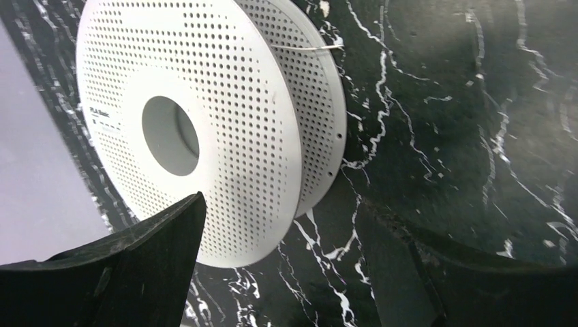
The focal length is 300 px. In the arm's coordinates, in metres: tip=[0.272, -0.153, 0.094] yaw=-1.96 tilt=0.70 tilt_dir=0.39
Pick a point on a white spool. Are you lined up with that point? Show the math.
White spool: pixel (225, 136)
Spot straight below the gripper: (287, 194)
Error right in the image ≈ -0.040 m
Error up in the image ≈ 0.026 m
Image right, in the arm's axes = (cos(yaw), sin(yaw)) = (cos(-1.96), sin(-1.96)) = (-0.379, -0.925)
Image up, in the arm's axes = (-sin(yaw), cos(yaw)) = (0.925, -0.379)
Move = error right × image right + error up × image up = -0.040 × (-0.379, -0.925) + 0.026 × (0.925, -0.379) = (0.039, 0.027) m
New position = tip + move = (0.272, -0.153) + (0.039, 0.027) = (0.311, -0.126) m
Distance to move = √(0.039² + 0.027²) = 0.047 m
Lined up (within 0.02 m)? 0.047 ≥ 0.02, so no
